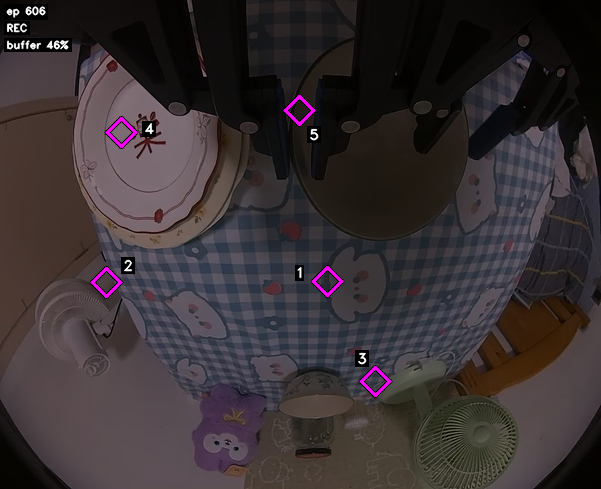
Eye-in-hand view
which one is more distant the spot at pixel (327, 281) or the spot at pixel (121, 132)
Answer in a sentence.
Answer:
I'd go with the spot at pixel (327, 281).
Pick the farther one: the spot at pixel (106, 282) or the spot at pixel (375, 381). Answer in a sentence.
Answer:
The spot at pixel (106, 282) is the more distant one.
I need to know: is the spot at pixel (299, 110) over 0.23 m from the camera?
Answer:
no
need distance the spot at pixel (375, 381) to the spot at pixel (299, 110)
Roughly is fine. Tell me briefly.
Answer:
Around 0.49 m, point to point.
